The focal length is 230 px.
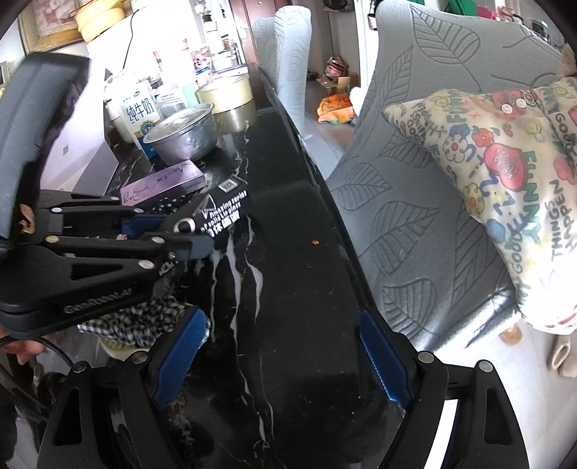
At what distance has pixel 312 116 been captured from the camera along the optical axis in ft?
6.097

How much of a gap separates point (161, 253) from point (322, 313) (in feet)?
0.323

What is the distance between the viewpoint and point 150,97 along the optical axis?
0.800 feet

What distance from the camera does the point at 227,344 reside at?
0.126m

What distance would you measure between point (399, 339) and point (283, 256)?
0.099 meters

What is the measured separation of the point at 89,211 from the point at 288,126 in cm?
25.8

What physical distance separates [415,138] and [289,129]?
16.6cm

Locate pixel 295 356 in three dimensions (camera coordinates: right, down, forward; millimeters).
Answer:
(4, 68, 117)

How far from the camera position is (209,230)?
0.516ft

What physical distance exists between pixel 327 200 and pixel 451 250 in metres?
0.154

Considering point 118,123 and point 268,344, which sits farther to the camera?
point 118,123

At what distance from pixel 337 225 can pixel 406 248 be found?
15.4 cm

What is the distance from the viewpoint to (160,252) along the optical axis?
0.368 feet

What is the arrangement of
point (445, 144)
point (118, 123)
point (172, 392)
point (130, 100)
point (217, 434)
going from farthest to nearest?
point (118, 123), point (130, 100), point (445, 144), point (217, 434), point (172, 392)

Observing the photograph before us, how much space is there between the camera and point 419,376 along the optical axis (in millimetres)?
60

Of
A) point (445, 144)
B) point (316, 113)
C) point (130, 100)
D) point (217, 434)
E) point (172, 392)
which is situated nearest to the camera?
point (172, 392)

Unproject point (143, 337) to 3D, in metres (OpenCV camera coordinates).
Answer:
(-0.086, 0.060, 0.108)

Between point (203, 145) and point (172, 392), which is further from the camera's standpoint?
point (203, 145)

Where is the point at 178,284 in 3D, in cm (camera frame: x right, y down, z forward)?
(-8.2, 3.7, 15.7)

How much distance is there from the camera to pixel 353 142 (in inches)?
15.69

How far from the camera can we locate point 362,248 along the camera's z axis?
356mm

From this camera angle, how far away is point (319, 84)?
2.363 m

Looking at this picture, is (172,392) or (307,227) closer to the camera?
(172,392)
